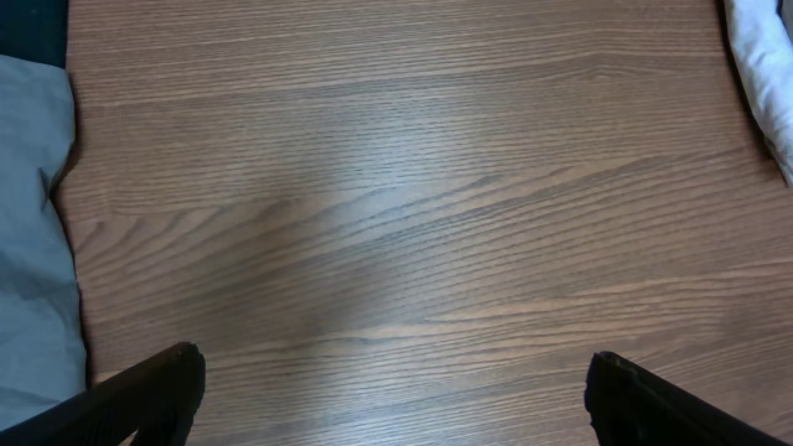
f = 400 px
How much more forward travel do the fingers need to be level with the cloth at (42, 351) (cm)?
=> approximately 14.8 cm
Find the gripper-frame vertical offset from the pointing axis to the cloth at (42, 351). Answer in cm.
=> down 13.8 cm
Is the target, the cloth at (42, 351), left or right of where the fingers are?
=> left
